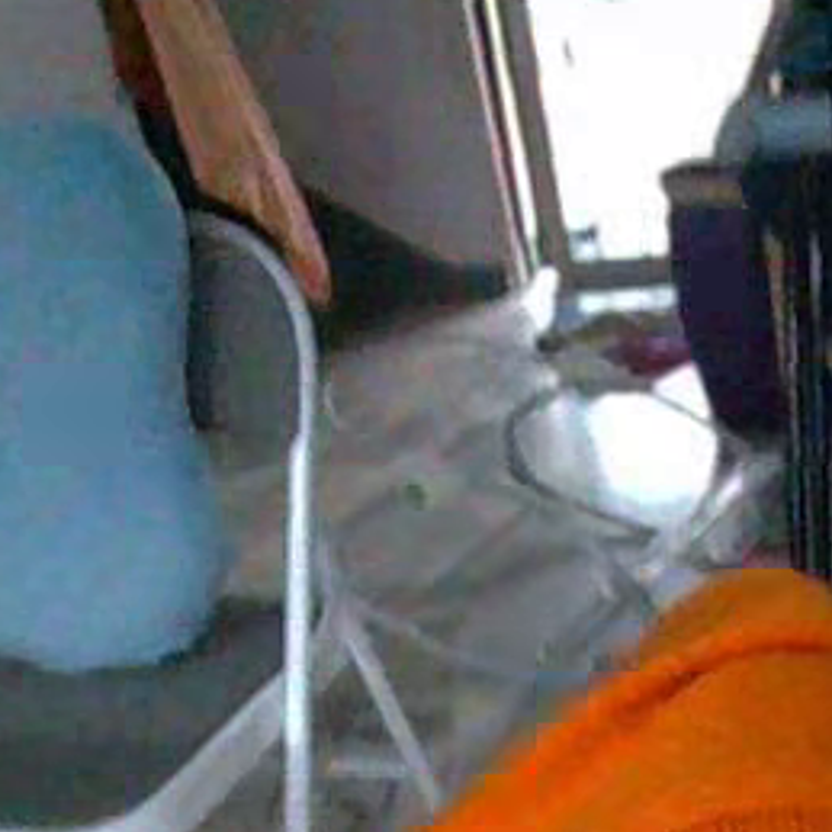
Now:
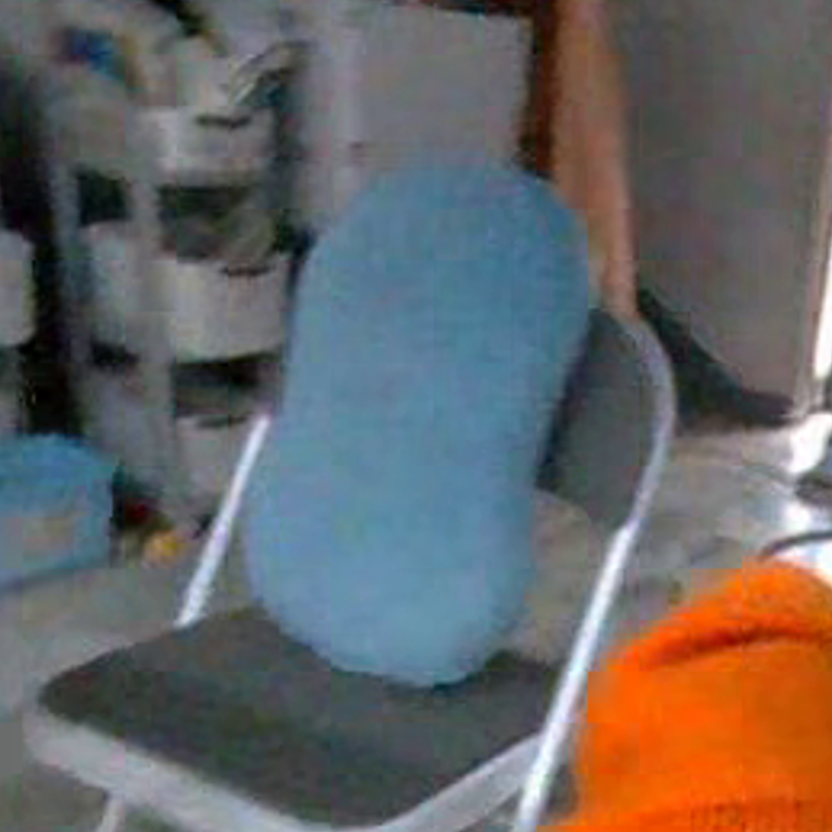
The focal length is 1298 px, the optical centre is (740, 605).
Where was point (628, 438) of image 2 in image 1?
[268, 350]
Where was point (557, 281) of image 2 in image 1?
[138, 213]
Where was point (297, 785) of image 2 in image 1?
[39, 800]
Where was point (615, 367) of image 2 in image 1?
[233, 283]
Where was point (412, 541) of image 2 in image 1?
[85, 523]
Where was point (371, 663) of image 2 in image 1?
[90, 657]
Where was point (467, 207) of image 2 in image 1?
[18, 161]
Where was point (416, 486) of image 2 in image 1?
[68, 467]
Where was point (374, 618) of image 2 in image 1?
[75, 612]
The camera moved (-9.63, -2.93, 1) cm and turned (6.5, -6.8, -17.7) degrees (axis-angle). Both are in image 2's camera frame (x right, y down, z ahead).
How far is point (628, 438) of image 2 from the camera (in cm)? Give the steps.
In image 1: (268, 350)
Lens distortion: small
With the camera's turn undone = (268, 350) rotated by (-6.5, 6.8, 17.7) degrees = (513, 403)
Shift in x = 513 − 628 = -115 px
Pixels from centre = 513 − 740 = -227 px
Depth = (focal length × move right − pixels from centre × move ahead) ÷ shift = (1298 × (-9.63) − (-227) × 1) ÷ (-115) = (-12499.74 − (-227)) ÷ (-115) = -12272.74 ÷ (-115) = 106.7 cm
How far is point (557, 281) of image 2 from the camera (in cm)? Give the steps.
In image 1: (138, 213)
Lens distortion: small
With the camera's turn undone = (138, 213) rotated by (-6.5, 6.8, 17.7) degrees = (443, 251)
Shift in x = 443 − 557 = -114 px
Pixels from centre = 443 − 740 = -297 px
Depth = (focal length × move right − pixels from centre × move ahead) ÷ shift = (1298 × (-9.63) − (-297) × 1) ÷ (-114) = (-12499.74 − (-297)) ÷ (-114) = -12202.74 ÷ (-114) = 107.0 cm
